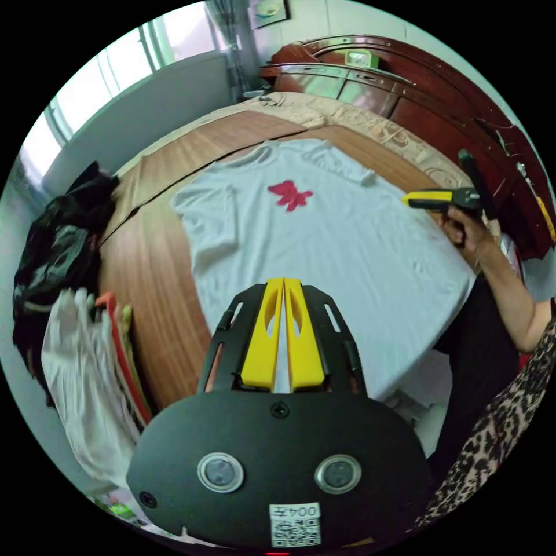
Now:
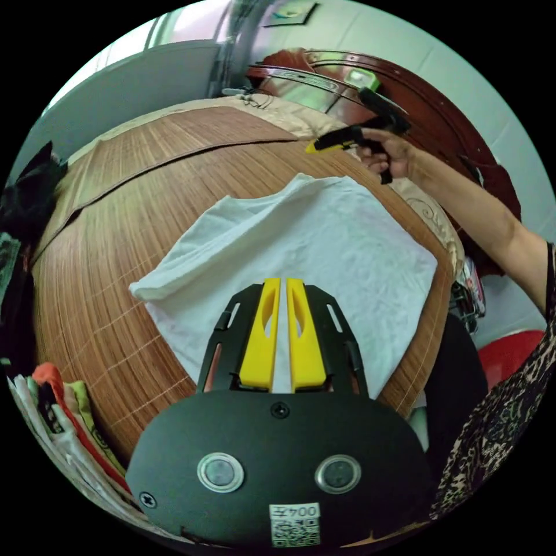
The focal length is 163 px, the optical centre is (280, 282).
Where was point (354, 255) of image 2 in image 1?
[337, 217]
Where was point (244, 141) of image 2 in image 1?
[257, 141]
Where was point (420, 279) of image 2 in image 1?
[422, 241]
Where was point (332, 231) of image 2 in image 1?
[319, 201]
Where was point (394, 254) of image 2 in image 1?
[388, 216]
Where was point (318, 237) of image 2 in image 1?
[304, 206]
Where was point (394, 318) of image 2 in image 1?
[377, 273]
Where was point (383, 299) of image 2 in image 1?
[364, 254]
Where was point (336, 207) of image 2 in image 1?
[329, 181]
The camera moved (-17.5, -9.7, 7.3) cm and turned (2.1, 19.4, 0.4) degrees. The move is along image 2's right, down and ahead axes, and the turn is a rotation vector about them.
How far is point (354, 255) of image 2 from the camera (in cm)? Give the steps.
Same point in image 1: (337, 217)
Lens distortion: too large to triangulate
Depth: about 37.8 cm
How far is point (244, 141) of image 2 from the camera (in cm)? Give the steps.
Same point in image 1: (257, 141)
Lens distortion: too large to triangulate
Depth: about 51.2 cm
